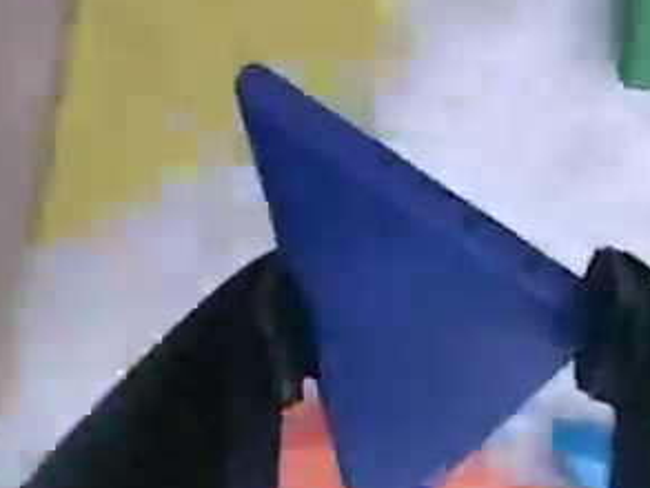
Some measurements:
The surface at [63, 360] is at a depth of 181 millimetres.
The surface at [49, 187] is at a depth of 170 millimetres.
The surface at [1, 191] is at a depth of 169 millimetres.
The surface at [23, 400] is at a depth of 185 millimetres.
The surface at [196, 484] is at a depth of 97 millimetres.
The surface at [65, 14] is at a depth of 156 millimetres.
